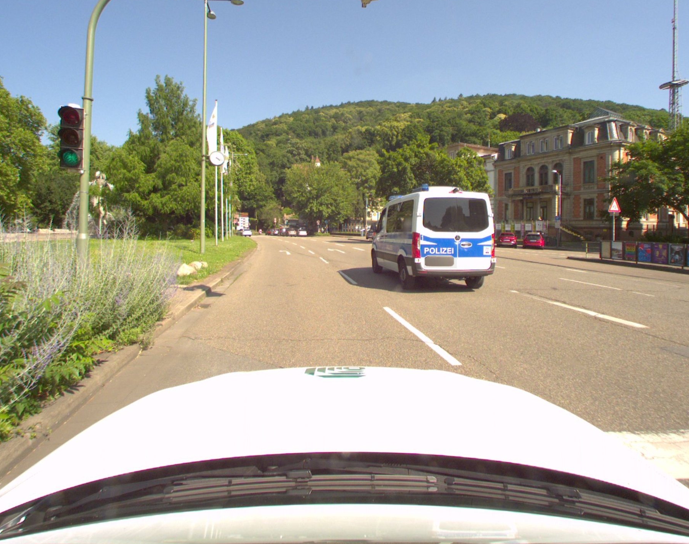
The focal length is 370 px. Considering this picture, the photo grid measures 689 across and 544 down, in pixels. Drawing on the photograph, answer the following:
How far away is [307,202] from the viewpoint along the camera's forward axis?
6911 cm

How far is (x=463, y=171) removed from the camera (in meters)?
33.5

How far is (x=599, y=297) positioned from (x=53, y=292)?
31.7 ft

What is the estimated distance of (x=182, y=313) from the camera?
6.47 meters

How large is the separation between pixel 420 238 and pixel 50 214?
66.5m

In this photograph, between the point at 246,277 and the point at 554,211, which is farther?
the point at 554,211

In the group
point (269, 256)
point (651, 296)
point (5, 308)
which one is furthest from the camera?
point (269, 256)

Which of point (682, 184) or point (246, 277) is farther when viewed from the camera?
point (682, 184)

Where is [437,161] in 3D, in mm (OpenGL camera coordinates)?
(8022, 9447, -31613)

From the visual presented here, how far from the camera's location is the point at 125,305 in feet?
14.6

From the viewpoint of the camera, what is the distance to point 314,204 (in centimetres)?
6813

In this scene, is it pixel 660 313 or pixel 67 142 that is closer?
pixel 67 142

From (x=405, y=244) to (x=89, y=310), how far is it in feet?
21.9

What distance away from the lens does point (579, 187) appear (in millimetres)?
42299

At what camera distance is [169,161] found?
103ft

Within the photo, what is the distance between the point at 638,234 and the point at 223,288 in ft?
154

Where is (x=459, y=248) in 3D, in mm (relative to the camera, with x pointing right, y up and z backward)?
(2488, 541, -8201)

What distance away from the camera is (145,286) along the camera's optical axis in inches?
195

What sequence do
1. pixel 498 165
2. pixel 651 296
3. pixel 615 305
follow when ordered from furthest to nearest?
pixel 498 165 → pixel 651 296 → pixel 615 305

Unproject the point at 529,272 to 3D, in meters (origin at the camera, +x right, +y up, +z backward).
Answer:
(6.43, 0.02, -13.35)

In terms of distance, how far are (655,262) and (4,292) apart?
2167 cm

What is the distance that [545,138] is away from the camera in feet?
147

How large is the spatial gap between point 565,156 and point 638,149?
11.3 m
